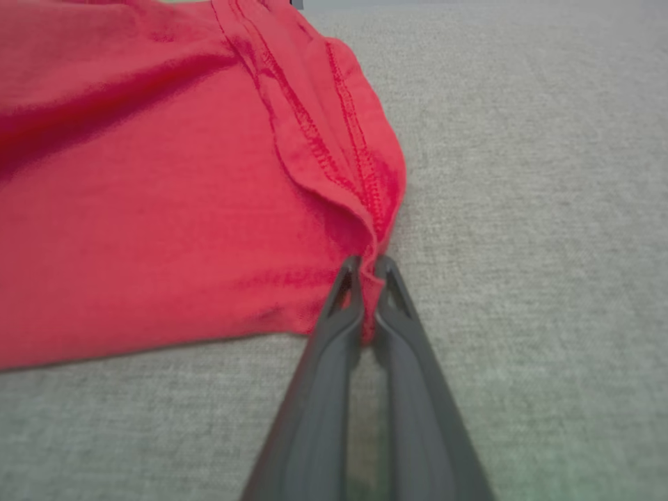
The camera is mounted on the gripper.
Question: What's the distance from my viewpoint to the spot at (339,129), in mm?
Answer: 135mm.

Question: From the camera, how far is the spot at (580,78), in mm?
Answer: 148mm.

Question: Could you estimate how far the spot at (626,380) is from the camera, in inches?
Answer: 2.9in.

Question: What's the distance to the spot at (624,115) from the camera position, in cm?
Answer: 12.8cm.

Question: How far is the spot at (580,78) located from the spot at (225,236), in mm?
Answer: 175mm.

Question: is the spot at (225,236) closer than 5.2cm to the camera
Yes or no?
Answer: No.

